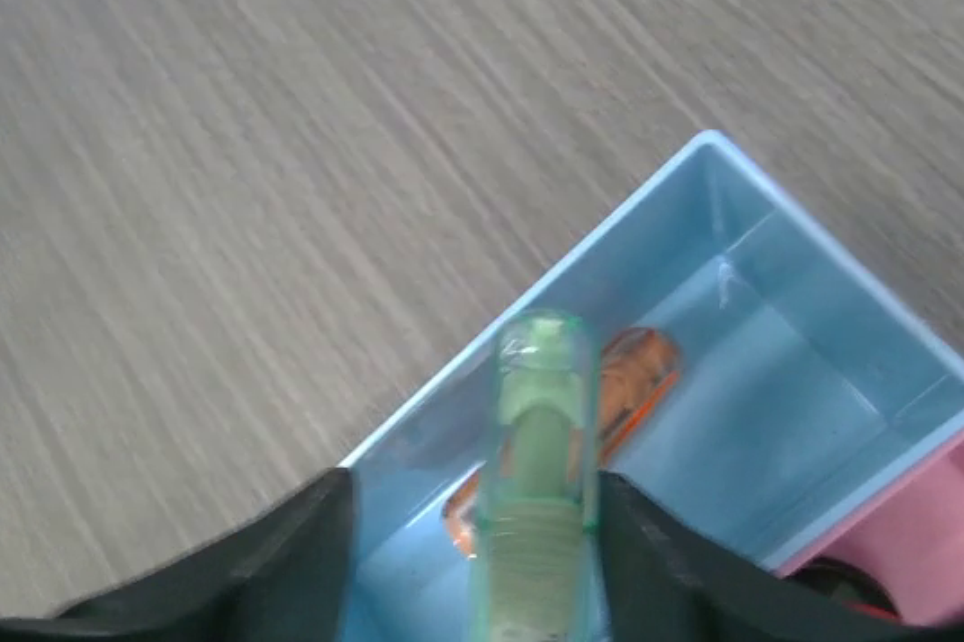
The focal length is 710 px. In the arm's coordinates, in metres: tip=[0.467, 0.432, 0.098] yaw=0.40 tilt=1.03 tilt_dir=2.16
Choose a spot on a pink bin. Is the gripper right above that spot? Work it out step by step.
Pink bin: at (959, 538)
Going straight down, the gripper lands at: (543, 488)
Gap right in the picture ≈ 0.111 m
Gap up in the picture ≈ -0.013 m
Picture right, in the arm's axes = (cos(yaw), sin(yaw)) = (cos(0.40), sin(0.40)) = (0.921, 0.389)
Picture up, in the arm's axes = (-sin(yaw), cos(yaw)) = (-0.389, 0.921)
Move = gap right × picture right + gap up × picture up = 0.111 × (0.921, 0.389) + (-0.013) × (-0.389, 0.921) = (0.107, 0.031) m
Goal = tip + move = (0.467, 0.432) + (0.107, 0.031) = (0.574, 0.463) m
Length of the move = √(0.107² + 0.031²) = 0.111 m
Lined up (within 0.02 m)? 0.111 ≥ 0.02, so no
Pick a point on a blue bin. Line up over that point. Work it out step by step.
Blue bin: at (815, 392)
Going straight down, the gripper lands at: (543, 488)
Gap right in the picture ≈ 0.077 m
Gap up in the picture ≈ 0.026 m
Picture right, in the arm's axes = (cos(yaw), sin(yaw)) = (cos(0.40), sin(0.40)) = (0.921, 0.389)
Picture up, in the arm's axes = (-sin(yaw), cos(yaw)) = (-0.389, 0.921)
Move = gap right × picture right + gap up × picture up = 0.077 × (0.921, 0.389) + 0.026 × (-0.389, 0.921) = (0.061, 0.054) m
Goal = tip + move = (0.467, 0.432) + (0.061, 0.054) = (0.528, 0.486) m
Length of the move = √(0.061² + 0.054²) = 0.081 m
Lined up to begin with (within 0.02 m)? 0.081 ≥ 0.02, so no
